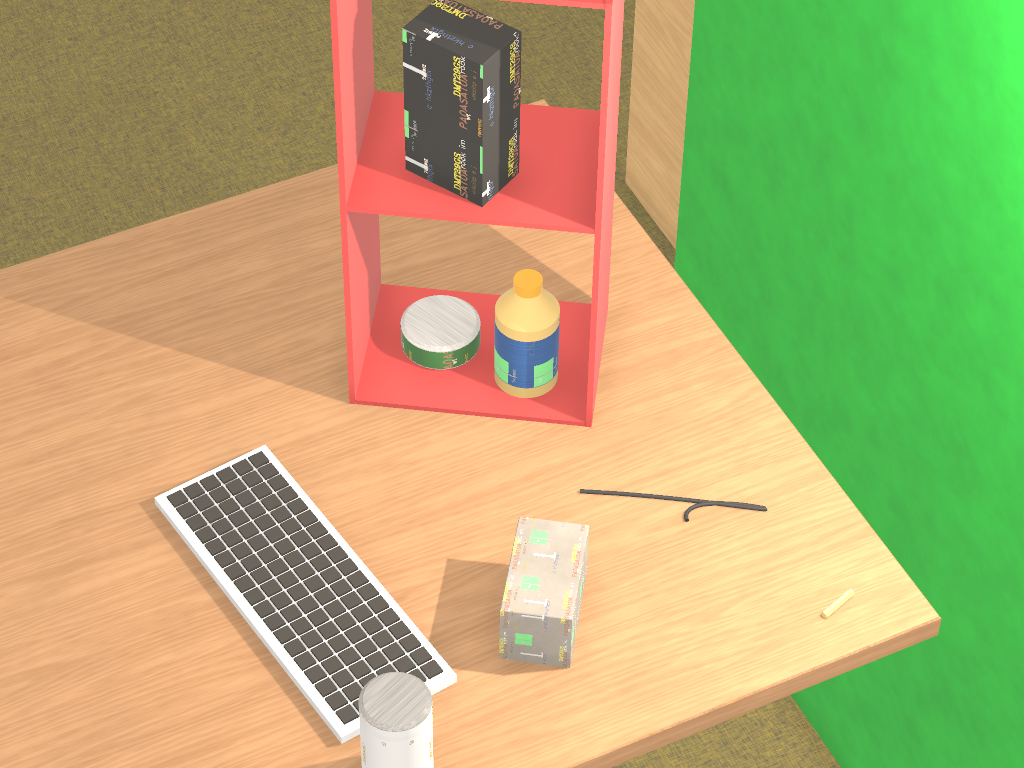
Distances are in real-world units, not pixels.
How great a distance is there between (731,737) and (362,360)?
0.982 metres

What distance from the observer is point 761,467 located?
8.948 feet

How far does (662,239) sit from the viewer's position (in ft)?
13.733

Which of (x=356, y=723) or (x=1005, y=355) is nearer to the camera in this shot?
(x=356, y=723)

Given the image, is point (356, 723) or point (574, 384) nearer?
point (356, 723)

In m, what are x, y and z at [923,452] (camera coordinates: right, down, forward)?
(0.463, 0.077, 2.977)

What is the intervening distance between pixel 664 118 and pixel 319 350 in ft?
4.388

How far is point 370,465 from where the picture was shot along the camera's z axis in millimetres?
2723

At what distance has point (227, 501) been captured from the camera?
266.5 cm

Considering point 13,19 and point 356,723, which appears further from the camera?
point 13,19

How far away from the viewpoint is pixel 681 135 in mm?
4003

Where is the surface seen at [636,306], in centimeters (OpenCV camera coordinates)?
(13.6, -8.5, 288.7)

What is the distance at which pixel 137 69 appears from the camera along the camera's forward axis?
445.8 centimetres

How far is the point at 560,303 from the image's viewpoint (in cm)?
288.1

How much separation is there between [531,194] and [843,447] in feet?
2.412

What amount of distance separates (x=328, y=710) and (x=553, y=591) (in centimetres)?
24.0

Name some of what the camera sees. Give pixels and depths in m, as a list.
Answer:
- box (543, 592): 2.513 m
- bottle (526, 337): 2.717 m

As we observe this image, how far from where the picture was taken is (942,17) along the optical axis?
2632mm
